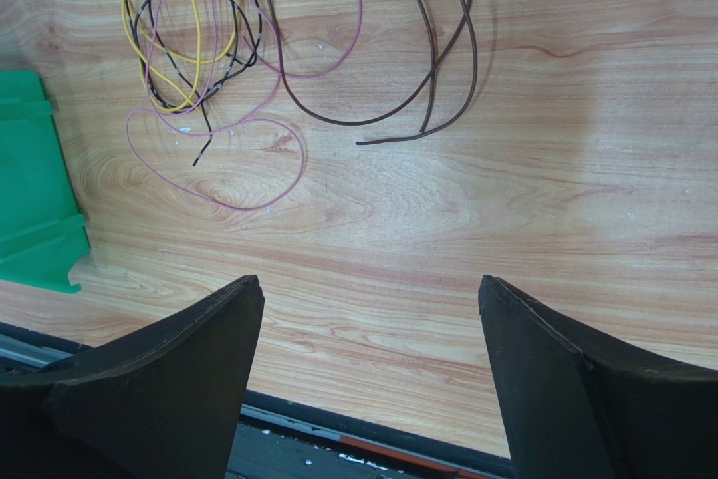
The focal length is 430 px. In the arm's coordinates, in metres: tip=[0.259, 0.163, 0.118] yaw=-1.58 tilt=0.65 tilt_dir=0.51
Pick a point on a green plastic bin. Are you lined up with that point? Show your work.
Green plastic bin: at (17, 218)
Going straight down, the gripper lands at: (437, 212)
Error right in the picture: about -0.295 m
Error up in the picture: about -0.017 m
Picture right, in the arm's axes = (cos(yaw), sin(yaw)) = (cos(-1.58), sin(-1.58)) = (-0.009, -1.000)
Picture up, in the arm's axes = (-sin(yaw), cos(yaw)) = (1.000, -0.009)
Move = error right * picture right + error up * picture up = -0.295 * (-0.009, -1.000) + (-0.017) * (1.000, -0.009) = (-0.014, 0.295) m
Goal = tip + move = (0.259, 0.163) + (-0.014, 0.295) = (0.245, 0.458) m
Distance to move = sqrt((-0.014)^2 + 0.295^2) = 0.295 m
Lined up (within 0.02 m)? 0.295 >= 0.02, so no
